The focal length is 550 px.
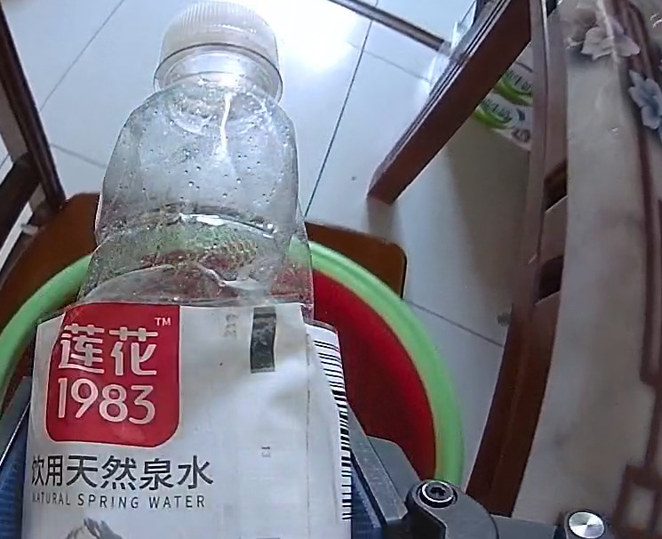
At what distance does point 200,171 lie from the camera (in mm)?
93

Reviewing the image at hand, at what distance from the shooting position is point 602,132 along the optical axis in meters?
0.322

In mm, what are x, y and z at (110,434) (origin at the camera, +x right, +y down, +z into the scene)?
(-31, 25, 73)

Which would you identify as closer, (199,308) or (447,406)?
(199,308)

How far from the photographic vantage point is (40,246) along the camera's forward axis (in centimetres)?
49.3

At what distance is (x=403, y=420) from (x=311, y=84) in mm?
1024

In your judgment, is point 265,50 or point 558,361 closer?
point 265,50

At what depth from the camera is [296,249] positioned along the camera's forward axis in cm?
10.3

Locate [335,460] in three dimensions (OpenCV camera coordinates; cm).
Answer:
(0.2, 3.0, 8.5)

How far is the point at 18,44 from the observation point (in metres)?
1.000

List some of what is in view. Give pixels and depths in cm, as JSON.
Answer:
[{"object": "bottle", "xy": [185, 414], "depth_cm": 7.7}]

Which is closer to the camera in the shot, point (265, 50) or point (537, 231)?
point (265, 50)

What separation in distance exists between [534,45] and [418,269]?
2.027ft

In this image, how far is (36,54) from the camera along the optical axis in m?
1.003

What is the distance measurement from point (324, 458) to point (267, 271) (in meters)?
0.032

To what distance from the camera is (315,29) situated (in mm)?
1264

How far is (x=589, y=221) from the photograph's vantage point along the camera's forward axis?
298 millimetres

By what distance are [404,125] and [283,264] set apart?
3.920 ft
